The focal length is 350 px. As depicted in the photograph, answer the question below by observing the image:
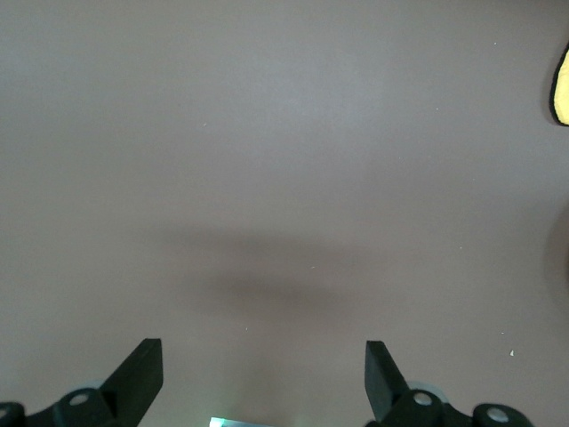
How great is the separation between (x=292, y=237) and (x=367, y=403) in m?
0.35

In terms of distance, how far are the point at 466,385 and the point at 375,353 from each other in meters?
0.62

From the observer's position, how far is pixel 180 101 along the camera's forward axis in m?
0.55

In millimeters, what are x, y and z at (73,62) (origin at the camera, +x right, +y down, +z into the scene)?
(-338, -245, 540)

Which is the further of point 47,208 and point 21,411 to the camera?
point 47,208

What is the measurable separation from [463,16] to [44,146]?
69.6cm

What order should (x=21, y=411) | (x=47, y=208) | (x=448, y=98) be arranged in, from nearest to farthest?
(x=21, y=411), (x=448, y=98), (x=47, y=208)

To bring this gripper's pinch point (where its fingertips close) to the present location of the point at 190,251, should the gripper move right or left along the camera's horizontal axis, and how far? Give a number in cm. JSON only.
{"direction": "left", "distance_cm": 15.5}

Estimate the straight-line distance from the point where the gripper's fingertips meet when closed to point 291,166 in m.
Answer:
0.42

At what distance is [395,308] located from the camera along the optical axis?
1.970 feet

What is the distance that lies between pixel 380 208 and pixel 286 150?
18.0 centimetres

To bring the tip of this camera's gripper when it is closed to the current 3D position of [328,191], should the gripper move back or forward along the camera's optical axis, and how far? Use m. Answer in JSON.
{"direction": "forward", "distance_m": 0.400}

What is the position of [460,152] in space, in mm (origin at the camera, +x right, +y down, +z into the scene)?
(281, -105, 554)

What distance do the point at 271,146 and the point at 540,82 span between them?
1.428 feet

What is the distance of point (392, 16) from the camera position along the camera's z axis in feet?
1.71

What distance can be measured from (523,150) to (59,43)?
2.488 ft

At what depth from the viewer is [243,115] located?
1.803 feet

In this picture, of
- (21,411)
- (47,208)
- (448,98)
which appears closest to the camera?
(21,411)

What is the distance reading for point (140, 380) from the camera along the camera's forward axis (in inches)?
5.06

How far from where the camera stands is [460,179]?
561mm

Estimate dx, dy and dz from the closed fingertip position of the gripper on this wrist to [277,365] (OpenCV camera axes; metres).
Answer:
(-0.007, 0.206, 0.459)

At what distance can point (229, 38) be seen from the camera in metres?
0.53

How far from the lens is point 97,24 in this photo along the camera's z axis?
0.53 meters

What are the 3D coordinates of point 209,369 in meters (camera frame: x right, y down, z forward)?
(-0.142, 0.278, 0.626)

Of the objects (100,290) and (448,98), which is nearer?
(448,98)

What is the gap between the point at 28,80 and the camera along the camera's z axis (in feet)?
1.79

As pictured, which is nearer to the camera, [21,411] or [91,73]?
[21,411]
